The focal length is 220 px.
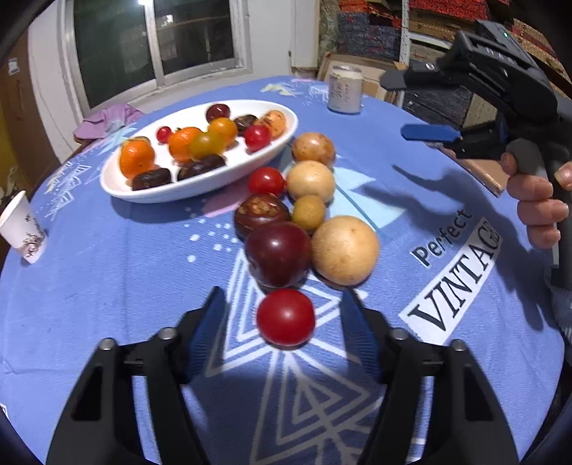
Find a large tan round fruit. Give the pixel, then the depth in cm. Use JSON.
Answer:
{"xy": [345, 249], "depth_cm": 12.1}

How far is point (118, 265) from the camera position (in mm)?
148

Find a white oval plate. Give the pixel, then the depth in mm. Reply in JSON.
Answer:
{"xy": [150, 193], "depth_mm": 151}

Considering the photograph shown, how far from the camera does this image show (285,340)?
9.9 centimetres

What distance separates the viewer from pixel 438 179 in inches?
8.32

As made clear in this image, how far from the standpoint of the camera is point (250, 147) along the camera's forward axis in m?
0.219

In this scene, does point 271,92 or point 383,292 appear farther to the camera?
point 271,92

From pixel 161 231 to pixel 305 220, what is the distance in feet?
0.404

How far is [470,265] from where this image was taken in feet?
0.432

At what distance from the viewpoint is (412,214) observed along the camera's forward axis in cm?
17.3

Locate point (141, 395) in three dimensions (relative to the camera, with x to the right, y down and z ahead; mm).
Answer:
(-86, 97, 85)

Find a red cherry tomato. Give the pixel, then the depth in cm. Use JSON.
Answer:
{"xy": [286, 318], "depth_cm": 9.9}

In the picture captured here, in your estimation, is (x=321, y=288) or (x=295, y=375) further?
(x=321, y=288)

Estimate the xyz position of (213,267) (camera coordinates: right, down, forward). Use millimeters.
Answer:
(-49, 22, 148)

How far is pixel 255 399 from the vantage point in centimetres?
9.2

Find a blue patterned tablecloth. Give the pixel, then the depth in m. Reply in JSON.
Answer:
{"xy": [107, 286], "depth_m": 0.135}

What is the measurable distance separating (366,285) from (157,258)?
15.5 cm

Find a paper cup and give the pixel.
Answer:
[21, 229]

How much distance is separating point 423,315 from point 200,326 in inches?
5.07

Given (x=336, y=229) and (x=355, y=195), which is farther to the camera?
(x=355, y=195)

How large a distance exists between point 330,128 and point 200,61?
4.441 feet

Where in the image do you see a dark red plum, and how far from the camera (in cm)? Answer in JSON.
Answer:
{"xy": [278, 253], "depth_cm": 11.5}

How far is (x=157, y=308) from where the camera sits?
4.97 inches
